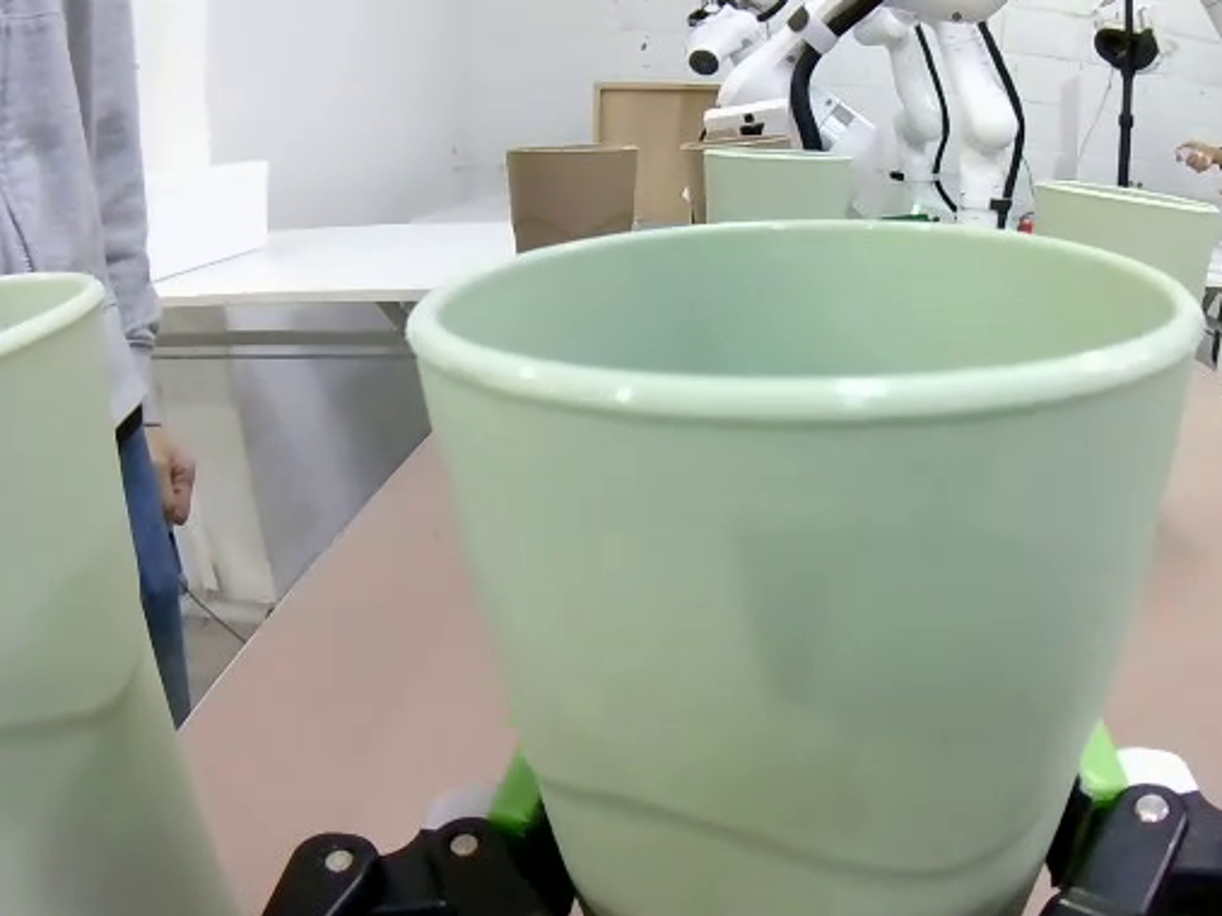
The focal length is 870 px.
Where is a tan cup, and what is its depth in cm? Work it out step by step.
Position in the image: (570, 194)
Edge pixels: (511, 200), (634, 194)
Size in the image = √((634 − 511)² + (200 − 194)²) = 123 px
Real size ≈ 8.0 cm
Distance = focal length × real size / size in the image = 870 × 8.0 / 123 = 56.6 cm
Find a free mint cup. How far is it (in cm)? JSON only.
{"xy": [806, 490], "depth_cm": 5.8}
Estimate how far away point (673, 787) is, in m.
0.074
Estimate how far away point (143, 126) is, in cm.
145.7
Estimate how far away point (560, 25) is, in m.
3.159
